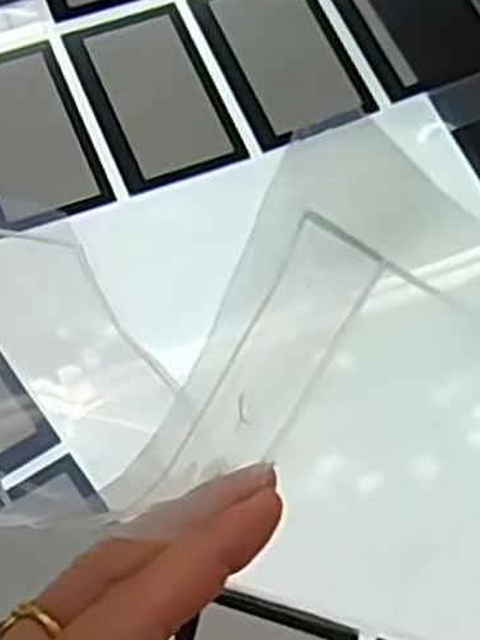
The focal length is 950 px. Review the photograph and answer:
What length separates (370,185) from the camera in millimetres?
393

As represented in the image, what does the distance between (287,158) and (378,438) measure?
12.2cm

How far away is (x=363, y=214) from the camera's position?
0.388 m

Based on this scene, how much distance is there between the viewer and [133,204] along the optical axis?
383 mm

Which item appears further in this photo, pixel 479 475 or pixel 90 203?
pixel 90 203

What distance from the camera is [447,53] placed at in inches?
16.50

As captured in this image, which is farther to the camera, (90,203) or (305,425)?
(90,203)

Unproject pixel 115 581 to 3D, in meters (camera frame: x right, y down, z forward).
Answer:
(-0.028, 0.059, 0.209)

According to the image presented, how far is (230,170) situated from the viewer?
39.2cm

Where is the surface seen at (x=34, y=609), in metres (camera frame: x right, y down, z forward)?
(-0.046, 0.065, 0.208)

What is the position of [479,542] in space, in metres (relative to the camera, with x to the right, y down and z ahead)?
(0.083, 0.077, 0.326)

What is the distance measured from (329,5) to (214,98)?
69 millimetres

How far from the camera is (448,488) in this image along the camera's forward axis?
13.21 inches

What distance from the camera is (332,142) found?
39.8 cm

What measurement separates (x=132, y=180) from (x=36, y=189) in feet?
0.125

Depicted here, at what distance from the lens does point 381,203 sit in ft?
1.282

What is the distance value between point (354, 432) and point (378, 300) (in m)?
0.057

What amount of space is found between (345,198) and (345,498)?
0.410 ft

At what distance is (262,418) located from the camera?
0.344 meters

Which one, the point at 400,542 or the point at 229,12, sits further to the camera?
the point at 229,12

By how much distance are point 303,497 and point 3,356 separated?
0.397 ft

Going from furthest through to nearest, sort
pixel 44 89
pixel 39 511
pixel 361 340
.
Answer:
pixel 44 89, pixel 361 340, pixel 39 511

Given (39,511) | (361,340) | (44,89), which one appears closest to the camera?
(39,511)
